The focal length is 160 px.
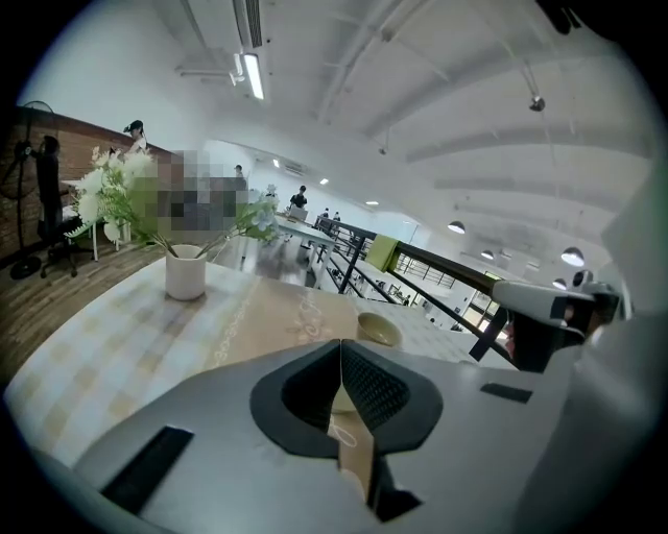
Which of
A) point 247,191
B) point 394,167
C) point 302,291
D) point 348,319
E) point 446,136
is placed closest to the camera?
point 247,191

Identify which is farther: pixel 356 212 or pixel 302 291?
pixel 356 212

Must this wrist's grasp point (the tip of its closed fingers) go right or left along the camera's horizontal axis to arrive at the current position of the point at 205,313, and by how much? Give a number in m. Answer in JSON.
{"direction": "left", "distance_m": 0.251}

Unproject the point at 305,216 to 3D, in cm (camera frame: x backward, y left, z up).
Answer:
(-357.8, 72.5, 114.5)

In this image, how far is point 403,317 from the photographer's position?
1.828ft

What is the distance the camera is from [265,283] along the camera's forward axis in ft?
1.431

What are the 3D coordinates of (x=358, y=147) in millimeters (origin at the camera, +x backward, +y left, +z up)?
(-3574, -591, 3106)

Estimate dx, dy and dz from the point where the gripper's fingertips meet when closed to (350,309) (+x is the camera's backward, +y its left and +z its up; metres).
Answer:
(-0.372, -0.036, -0.086)

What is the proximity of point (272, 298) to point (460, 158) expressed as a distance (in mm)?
4615

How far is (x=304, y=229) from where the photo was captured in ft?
6.352

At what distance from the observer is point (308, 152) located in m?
3.372

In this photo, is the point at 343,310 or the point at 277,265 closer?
the point at 343,310

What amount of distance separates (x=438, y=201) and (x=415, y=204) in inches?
37.30

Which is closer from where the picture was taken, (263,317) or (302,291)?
(263,317)

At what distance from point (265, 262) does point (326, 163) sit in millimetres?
2937

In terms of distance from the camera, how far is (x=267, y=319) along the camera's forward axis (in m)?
0.301

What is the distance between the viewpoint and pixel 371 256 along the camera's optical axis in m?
1.337

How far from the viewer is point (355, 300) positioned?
0.554 meters

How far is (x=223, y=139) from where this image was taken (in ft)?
8.718

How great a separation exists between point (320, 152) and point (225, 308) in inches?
169.50

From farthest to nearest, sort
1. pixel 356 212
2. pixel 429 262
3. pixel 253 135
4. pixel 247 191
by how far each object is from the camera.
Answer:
pixel 356 212, pixel 253 135, pixel 429 262, pixel 247 191

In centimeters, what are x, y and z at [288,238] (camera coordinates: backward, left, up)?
(-453.0, 141.0, 79.3)

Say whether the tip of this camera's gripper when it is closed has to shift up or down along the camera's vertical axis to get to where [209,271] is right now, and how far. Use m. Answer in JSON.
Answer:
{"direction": "up", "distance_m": 0.035}

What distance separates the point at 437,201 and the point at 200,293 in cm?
597.7

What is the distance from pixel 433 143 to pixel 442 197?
2192mm

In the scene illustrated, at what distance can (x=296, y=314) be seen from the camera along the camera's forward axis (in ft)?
1.174

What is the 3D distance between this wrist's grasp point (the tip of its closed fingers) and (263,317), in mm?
255
